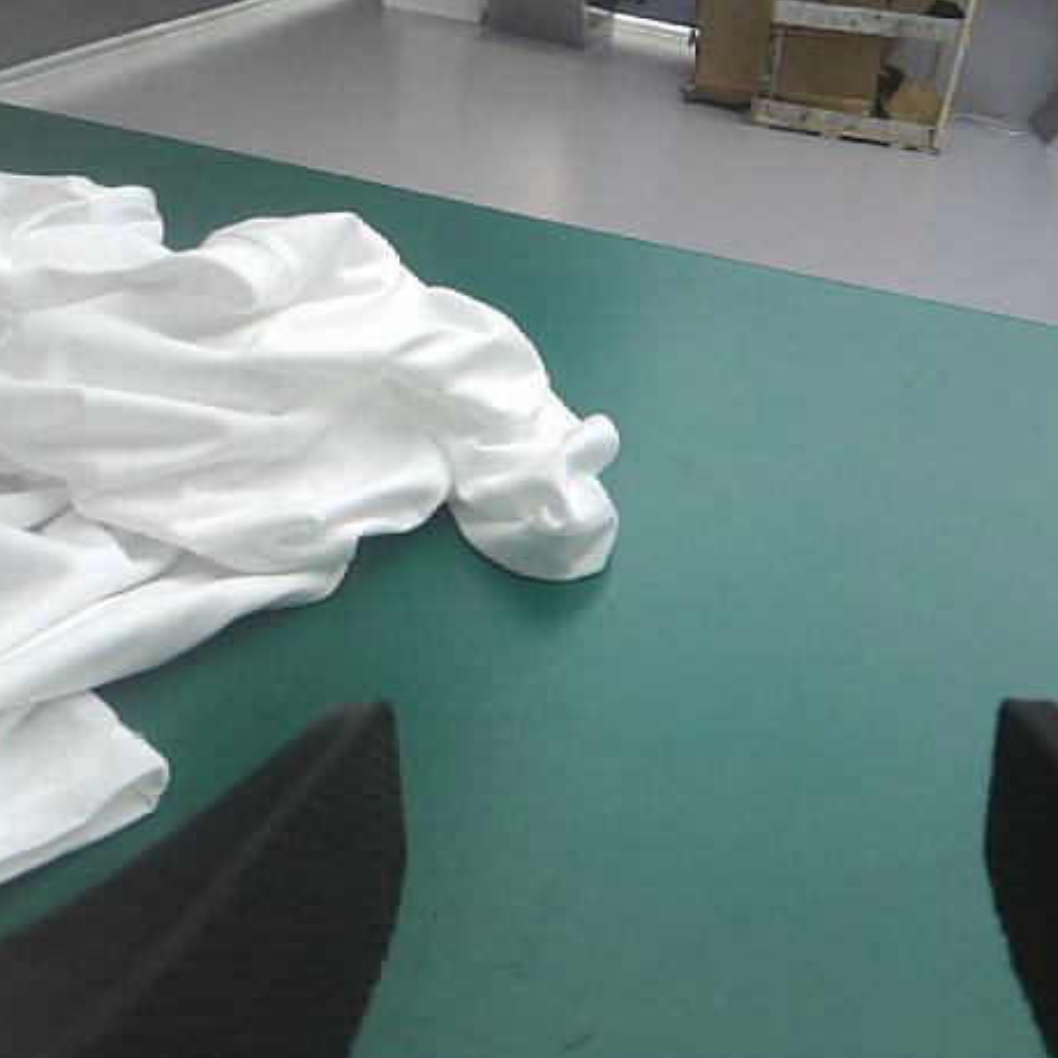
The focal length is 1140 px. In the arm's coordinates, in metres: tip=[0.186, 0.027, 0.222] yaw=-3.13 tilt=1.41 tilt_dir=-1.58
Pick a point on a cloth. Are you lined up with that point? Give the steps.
Cloth: at (181, 433)
Where the gripper would land if it went straight down: below the image
Error right in the image ~ -0.144 m
Error up in the image ~ 0.229 m
Image right, in the arm's axes = (cos(yaw), sin(yaw)) = (cos(-3.13), sin(-3.13)) = (-1.000, -0.012)
Image up, in the arm's axes = (-sin(yaw), cos(yaw)) = (0.012, -1.000)
Move = error right * image right + error up * image up = -0.144 * (-1.000, -0.012) + 0.229 * (0.012, -1.000) = (0.147, -0.227) m
Goal = tip + move = (0.186, 0.027) + (0.147, -0.227) = (0.333, -0.200) m
Length of the move = sqrt(0.147**2 + (-0.227)**2) = 0.270 m
Lined up (within 0.02 m)? 0.270 >= 0.02, so no
